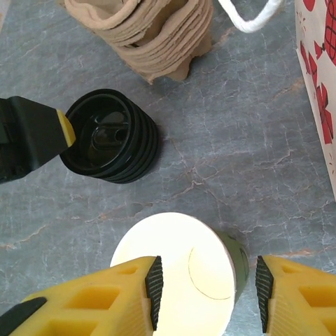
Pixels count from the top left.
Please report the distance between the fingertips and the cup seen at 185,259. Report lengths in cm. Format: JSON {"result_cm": 18.7}
